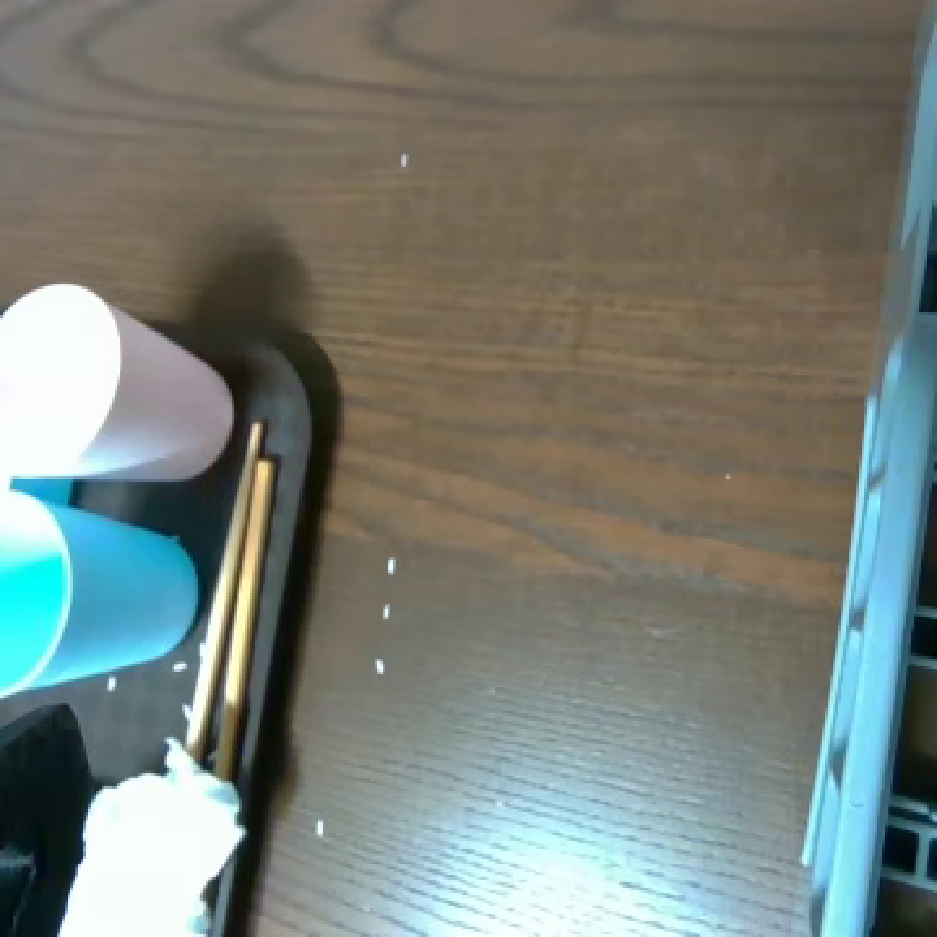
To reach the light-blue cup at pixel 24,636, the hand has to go left.
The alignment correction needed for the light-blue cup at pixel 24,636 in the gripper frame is 8 inches to the left and 5 inches down.
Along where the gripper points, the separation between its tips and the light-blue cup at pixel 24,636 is 8 inches.
